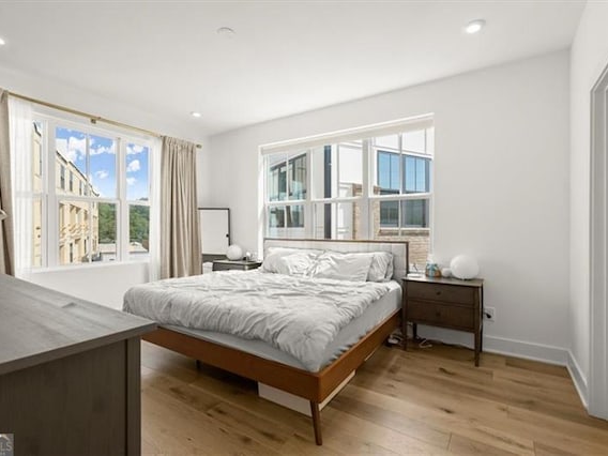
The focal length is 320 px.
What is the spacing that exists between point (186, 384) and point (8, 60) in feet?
10.8

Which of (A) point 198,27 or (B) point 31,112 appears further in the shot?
(B) point 31,112

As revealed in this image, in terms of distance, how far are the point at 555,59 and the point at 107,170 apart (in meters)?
4.80

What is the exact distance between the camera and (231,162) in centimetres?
496

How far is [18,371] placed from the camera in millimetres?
674

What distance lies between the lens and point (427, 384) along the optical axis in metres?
2.44

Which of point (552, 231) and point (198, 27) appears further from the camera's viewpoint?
point (552, 231)

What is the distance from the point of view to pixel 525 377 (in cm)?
259

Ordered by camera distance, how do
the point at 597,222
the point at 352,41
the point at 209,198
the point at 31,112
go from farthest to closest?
the point at 209,198 > the point at 31,112 > the point at 352,41 > the point at 597,222

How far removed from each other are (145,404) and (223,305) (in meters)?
0.83

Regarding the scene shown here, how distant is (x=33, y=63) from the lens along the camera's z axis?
9.41 ft

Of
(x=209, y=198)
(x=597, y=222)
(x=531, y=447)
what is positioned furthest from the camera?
(x=209, y=198)

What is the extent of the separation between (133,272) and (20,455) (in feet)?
12.2

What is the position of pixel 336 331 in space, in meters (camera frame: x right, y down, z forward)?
(0.19, 0.61, 1.91)

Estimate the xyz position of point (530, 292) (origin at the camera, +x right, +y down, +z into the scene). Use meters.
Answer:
(2.02, 0.58, 2.97)

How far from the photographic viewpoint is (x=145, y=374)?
2.53 m

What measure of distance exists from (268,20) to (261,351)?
2319 millimetres

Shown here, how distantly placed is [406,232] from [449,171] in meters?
0.80

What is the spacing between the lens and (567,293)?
2.82 m

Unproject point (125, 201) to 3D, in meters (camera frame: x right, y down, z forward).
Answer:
(-2.31, -0.34, 4.03)

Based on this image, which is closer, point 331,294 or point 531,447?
point 531,447

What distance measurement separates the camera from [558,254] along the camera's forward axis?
2860 mm

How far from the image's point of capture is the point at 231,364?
2.09m
